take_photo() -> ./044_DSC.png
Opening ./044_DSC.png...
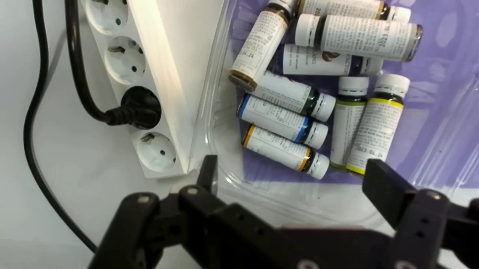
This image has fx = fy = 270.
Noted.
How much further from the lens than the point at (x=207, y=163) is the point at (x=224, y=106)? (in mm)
121 millimeters
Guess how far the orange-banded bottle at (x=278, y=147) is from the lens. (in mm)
236 millimeters
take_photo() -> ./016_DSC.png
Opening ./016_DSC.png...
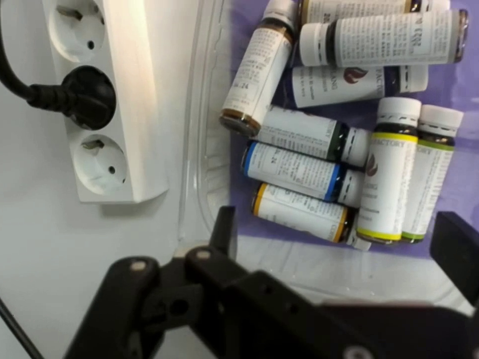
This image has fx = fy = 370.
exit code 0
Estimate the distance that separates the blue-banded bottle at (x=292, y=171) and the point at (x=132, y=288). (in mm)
135 millimeters
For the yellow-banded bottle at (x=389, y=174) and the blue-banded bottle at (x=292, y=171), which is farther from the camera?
the blue-banded bottle
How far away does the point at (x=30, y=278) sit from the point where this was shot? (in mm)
346 millimeters
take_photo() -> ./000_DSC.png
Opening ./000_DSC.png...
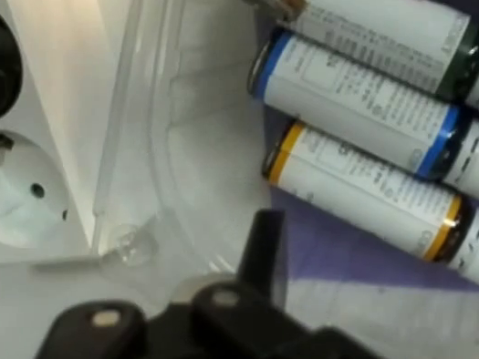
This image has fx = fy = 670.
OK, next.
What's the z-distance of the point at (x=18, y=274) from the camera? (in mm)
291 millimeters
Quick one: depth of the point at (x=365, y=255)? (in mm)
231 millimeters
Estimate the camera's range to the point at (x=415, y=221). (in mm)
189 millimeters
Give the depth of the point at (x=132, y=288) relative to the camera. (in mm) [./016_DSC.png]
100 millimeters
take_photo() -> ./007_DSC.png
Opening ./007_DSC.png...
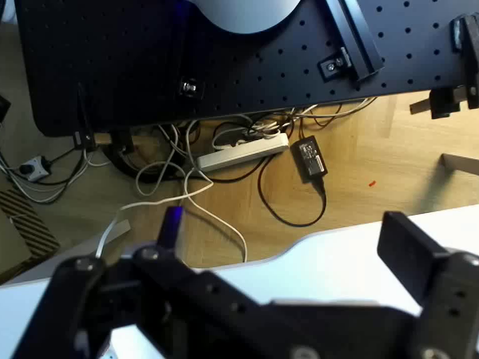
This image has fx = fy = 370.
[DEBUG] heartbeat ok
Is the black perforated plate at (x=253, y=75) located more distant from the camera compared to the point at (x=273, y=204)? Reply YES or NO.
NO
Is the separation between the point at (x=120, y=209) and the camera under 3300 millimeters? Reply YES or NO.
YES
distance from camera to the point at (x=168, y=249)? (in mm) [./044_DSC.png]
343 millimeters
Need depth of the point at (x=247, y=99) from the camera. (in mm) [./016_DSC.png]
194 millimeters
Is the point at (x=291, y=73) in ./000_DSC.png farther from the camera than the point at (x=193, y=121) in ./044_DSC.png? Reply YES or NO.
NO
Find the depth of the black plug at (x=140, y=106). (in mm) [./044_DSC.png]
231 millimeters
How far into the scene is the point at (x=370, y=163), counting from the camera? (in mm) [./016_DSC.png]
195 millimeters
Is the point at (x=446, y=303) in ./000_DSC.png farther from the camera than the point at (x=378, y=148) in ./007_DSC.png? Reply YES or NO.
NO
